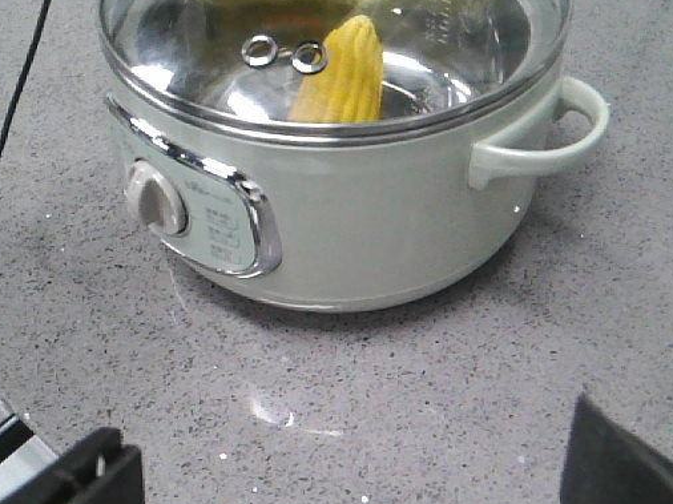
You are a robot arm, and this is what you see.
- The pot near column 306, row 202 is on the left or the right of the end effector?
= left
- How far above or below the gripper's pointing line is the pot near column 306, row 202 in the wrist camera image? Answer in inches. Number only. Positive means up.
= 0.2
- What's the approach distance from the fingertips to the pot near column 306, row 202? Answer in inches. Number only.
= 7.4
